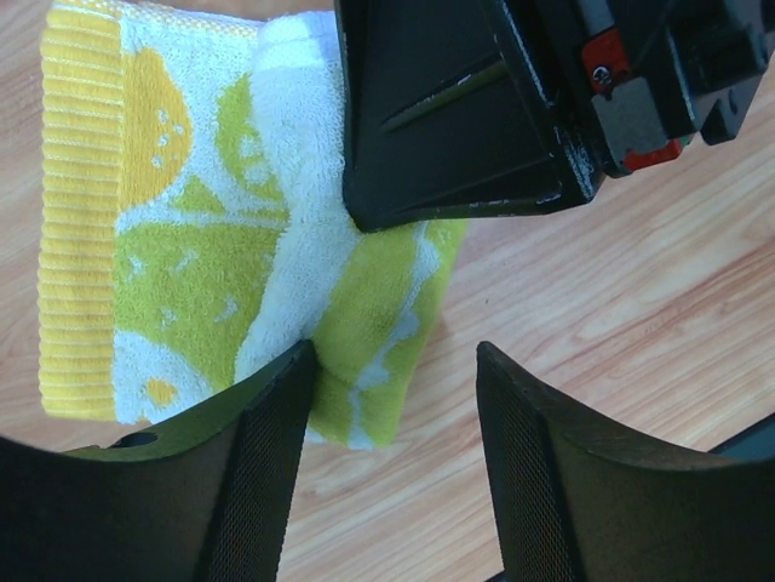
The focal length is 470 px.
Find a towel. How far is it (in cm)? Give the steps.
Position in the image: (202, 247)
Edge pixels: (44, 213), (462, 237)
Size in the image = sqrt((462 - 44)^2 + (237 - 213)^2) = 419 px
Real size ≈ 12.2 cm
Depth = focal length * real size / size in the image = 470 * 12.2 / 419 = 13.7 cm
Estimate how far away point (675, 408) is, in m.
0.19
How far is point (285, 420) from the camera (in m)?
0.12
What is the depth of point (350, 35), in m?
0.10
